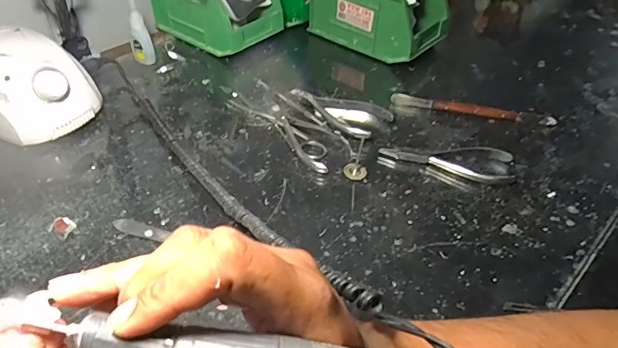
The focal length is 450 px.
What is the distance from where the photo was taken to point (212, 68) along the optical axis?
0.589 meters

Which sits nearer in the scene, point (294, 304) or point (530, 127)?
point (294, 304)

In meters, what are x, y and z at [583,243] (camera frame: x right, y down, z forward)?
(0.227, 0.057, 0.388)

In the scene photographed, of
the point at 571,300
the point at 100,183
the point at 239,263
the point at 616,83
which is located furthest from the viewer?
the point at 616,83

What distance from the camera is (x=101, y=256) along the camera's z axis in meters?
0.358

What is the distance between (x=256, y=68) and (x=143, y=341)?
18.71 inches

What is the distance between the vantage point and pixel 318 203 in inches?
16.23

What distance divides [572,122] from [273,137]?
33.0cm

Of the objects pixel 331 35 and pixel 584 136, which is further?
pixel 331 35

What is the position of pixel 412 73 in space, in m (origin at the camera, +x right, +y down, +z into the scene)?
(0.132, -0.128, 0.593)

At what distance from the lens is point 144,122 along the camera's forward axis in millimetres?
493

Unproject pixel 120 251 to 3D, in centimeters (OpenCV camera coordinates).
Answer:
(-15.4, 6.4, 36.2)

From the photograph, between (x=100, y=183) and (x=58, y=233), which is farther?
(x=100, y=183)

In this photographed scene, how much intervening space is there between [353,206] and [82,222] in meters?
0.237

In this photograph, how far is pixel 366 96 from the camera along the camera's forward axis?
66.5 cm

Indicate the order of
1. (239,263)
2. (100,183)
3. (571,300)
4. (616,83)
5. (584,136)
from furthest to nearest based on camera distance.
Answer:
(616,83) → (584,136) → (100,183) → (571,300) → (239,263)

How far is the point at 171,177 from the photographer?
16.96 inches

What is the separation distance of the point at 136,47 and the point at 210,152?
216 mm

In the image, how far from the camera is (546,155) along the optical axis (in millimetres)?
470

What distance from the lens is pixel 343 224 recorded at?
15.56 inches

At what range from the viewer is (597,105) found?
1.801 feet

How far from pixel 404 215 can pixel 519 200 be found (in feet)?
0.359

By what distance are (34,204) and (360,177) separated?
30.1 cm
